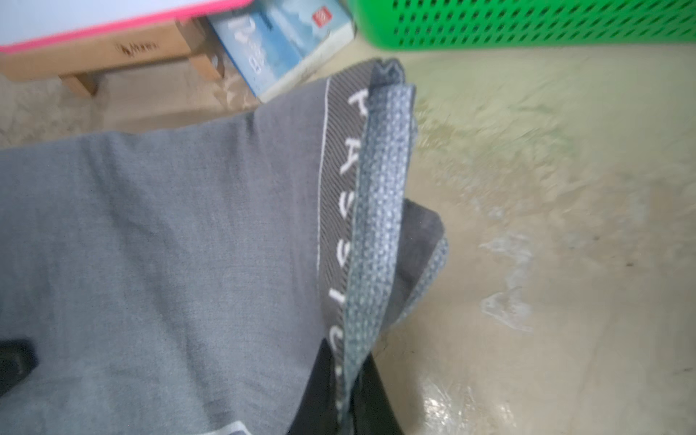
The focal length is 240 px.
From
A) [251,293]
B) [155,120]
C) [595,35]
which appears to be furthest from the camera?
[155,120]

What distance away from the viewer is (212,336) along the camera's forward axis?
144 millimetres

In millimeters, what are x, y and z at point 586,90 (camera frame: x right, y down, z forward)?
(173, -83, 174)

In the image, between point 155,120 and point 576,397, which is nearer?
point 576,397

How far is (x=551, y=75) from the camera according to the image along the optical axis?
180 millimetres

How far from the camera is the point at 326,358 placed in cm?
8.1

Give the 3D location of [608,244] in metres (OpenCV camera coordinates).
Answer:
(0.172, 0.017, 0.158)

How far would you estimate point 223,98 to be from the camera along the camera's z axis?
0.24m

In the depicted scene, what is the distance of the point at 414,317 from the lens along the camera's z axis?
0.17 metres

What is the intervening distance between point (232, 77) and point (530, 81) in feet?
0.84

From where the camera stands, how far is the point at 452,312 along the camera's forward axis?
16.9 cm

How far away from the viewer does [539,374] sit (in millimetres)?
155

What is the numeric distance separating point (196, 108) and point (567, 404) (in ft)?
1.19

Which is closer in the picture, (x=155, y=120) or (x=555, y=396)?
(x=555, y=396)

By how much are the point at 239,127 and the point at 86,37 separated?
0.521 feet

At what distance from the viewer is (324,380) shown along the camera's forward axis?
0.07 meters

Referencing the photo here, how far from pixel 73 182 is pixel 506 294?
32.0 cm
